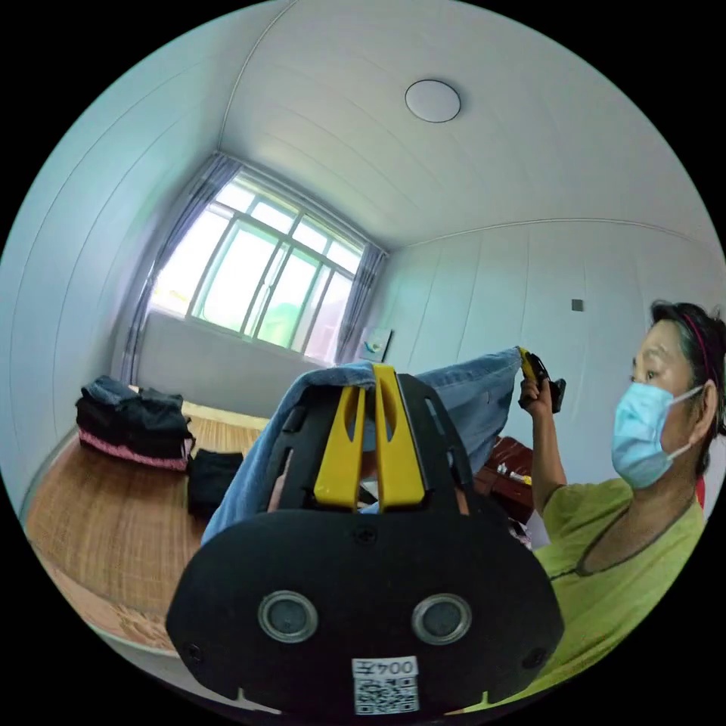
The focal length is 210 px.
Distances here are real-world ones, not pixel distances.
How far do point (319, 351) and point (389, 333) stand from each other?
1291 mm

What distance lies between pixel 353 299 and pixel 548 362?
125.61 inches

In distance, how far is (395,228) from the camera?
327.9 cm

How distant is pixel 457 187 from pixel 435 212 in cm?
61.9

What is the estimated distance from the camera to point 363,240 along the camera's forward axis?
12.298 feet

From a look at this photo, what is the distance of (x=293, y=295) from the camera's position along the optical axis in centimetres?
332.1

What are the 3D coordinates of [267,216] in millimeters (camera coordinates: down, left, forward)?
(-2520, 1607, 2773)

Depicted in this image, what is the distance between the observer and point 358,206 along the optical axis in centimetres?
297.7

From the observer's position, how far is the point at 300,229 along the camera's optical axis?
3156mm

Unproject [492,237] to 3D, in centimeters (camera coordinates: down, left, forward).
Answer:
(-182.8, -178.8, 232.1)

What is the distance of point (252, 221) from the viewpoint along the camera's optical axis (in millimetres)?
2632

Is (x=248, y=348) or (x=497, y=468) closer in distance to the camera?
(x=497, y=468)

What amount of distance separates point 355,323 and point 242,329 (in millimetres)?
1960

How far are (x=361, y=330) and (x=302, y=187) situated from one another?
2817 millimetres

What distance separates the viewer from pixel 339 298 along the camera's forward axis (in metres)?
3.851

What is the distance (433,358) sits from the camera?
107.30 inches

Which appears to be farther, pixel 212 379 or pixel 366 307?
pixel 366 307

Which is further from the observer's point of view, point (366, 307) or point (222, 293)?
point (366, 307)

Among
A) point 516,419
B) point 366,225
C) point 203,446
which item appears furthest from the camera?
point 366,225

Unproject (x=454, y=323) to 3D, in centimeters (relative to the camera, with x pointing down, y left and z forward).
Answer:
(-59.2, -116.9, 257.6)

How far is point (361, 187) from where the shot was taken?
2.502 metres

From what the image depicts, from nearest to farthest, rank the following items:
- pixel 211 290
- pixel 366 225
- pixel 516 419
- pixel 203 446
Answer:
pixel 203 446 < pixel 516 419 < pixel 211 290 < pixel 366 225

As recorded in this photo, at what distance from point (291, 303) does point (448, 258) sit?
8.577 feet
